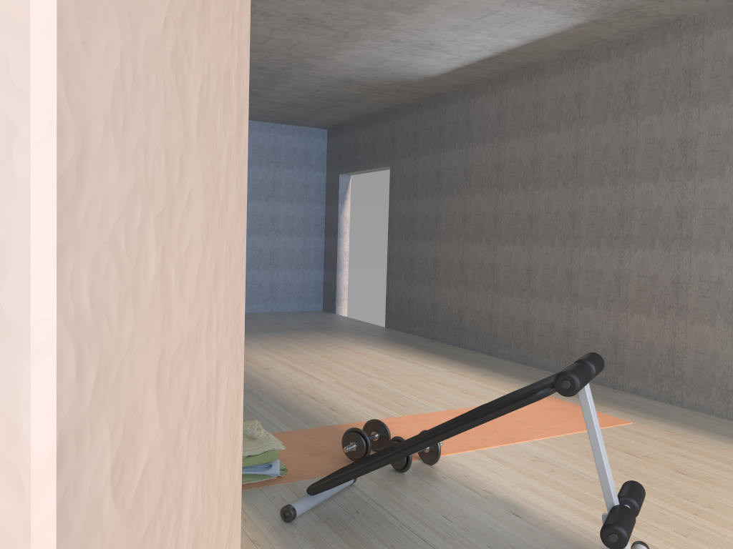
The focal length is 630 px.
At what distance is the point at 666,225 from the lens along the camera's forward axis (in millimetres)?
4632

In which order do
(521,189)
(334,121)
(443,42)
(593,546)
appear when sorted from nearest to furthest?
(593,546)
(443,42)
(521,189)
(334,121)

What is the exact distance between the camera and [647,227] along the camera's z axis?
4.78 meters

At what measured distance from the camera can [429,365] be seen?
5.77 m

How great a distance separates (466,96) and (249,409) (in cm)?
416

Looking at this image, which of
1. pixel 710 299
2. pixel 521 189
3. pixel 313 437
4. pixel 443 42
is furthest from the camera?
pixel 521 189

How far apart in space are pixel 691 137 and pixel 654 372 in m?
1.72

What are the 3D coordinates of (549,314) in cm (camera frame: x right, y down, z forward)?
(163, 36, 565)

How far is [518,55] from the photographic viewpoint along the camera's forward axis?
217 inches

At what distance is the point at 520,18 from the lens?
4.59 meters

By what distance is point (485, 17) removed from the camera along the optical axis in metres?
4.60

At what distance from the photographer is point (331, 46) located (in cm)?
542

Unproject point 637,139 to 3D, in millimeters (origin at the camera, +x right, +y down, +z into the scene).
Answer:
(2069, -1036, 4847)

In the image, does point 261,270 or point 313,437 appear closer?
point 313,437

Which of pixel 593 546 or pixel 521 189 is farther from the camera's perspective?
pixel 521 189

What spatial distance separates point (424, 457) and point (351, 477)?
89cm

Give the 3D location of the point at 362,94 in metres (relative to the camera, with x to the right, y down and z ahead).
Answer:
(-0.04, -2.05, 7.21)

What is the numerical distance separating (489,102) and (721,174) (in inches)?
102

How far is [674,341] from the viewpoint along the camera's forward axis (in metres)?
4.58

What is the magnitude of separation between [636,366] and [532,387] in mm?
3085

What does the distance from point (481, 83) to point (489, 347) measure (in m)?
2.68

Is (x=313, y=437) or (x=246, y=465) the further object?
(x=313, y=437)

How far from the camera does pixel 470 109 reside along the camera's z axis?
6.62m
